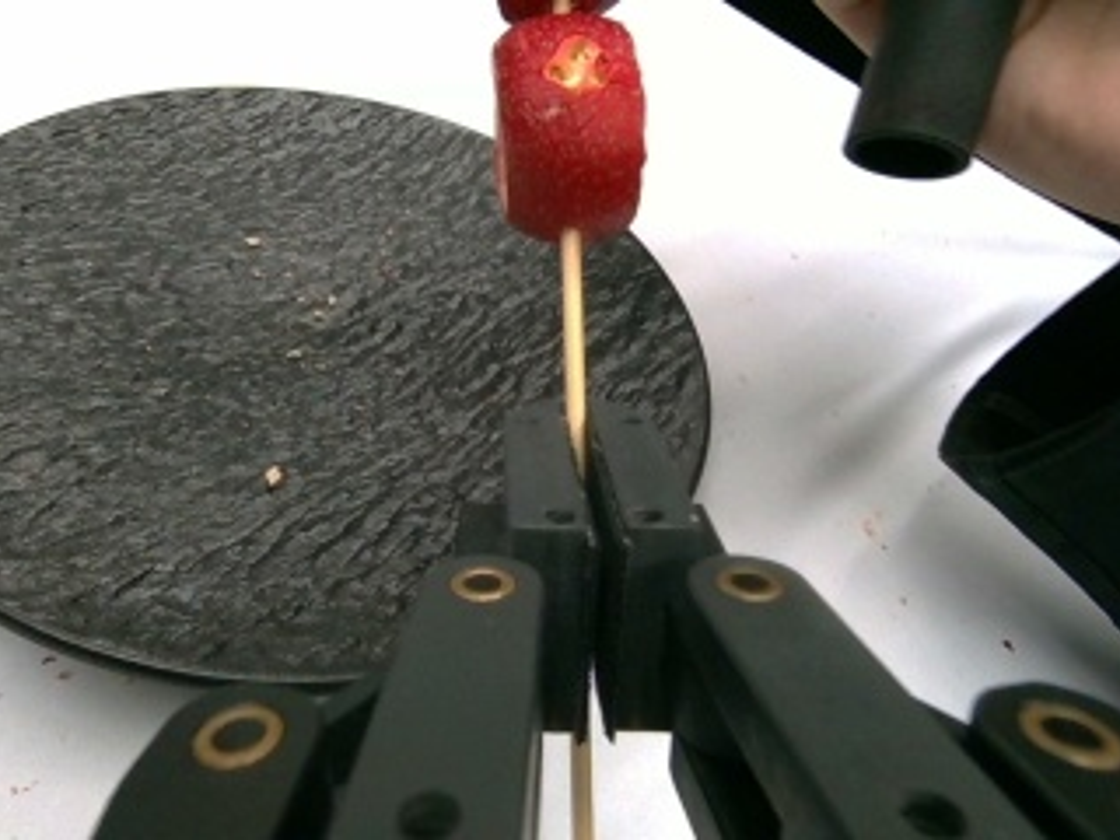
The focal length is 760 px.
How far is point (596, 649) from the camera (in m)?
0.09
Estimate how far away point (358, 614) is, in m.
0.15
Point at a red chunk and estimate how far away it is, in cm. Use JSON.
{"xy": [568, 82], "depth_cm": 9.6}
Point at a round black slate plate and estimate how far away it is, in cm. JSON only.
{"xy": [208, 288], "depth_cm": 20.6}
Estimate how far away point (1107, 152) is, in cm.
13.5
